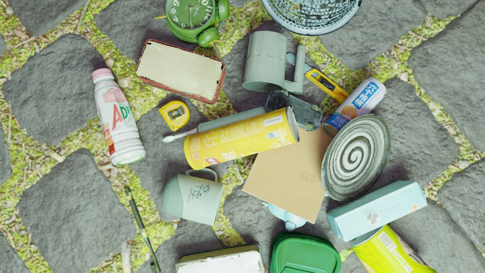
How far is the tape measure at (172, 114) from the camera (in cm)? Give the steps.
Edge pixels: (168, 102), (184, 126)
True span across the view ≈ 5.9 cm
Span in the image = √((184 - 168)² + (126 - 102)²) = 29 px
Focal length ≈ 350 px
Depth = focal length × true span / span in the image = 350 × 5.9 / 29 = 71.2 cm
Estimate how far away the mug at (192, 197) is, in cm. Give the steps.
Edge pixels: (164, 186), (221, 200)
True span across the view ≈ 11.4 cm
Span in the image = √((221 - 164)² + (200 - 186)²) = 59 px
Depth = focal length × true span / span in the image = 350 × 11.4 / 59 = 67.6 cm
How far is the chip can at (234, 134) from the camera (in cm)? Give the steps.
Edge pixels: (184, 154), (296, 123)
True span across the view ≈ 22.1 cm
Span in the image = √((296 - 184)² + (154 - 123)²) = 116 px
Depth = focal length × true span / span in the image = 350 × 22.1 / 116 = 66.7 cm
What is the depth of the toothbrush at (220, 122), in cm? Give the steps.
Edge pixels: (163, 139), (265, 108)
True span across the view ≈ 22.0 cm
Span in the image = √((265 - 163)² + (139 - 108)²) = 107 px
Depth = focal length × true span / span in the image = 350 × 22.0 / 107 = 72.0 cm
